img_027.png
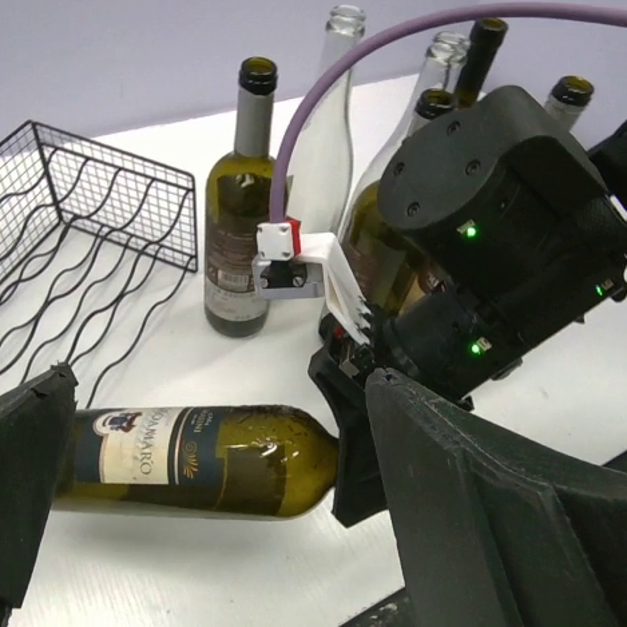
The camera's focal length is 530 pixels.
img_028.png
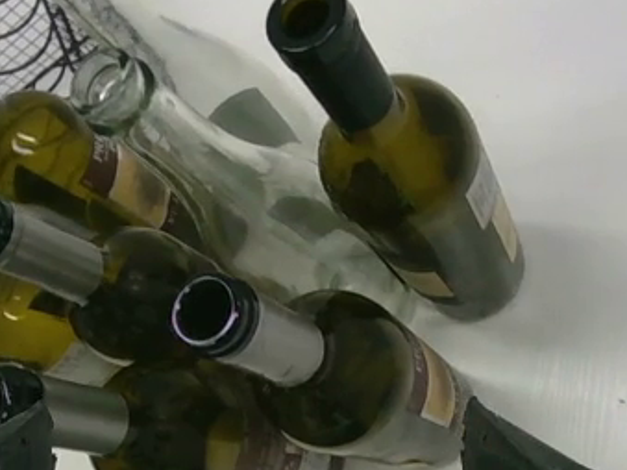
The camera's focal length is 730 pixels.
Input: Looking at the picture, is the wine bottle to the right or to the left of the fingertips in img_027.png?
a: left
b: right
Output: b
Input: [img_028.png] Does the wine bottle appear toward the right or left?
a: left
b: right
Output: a
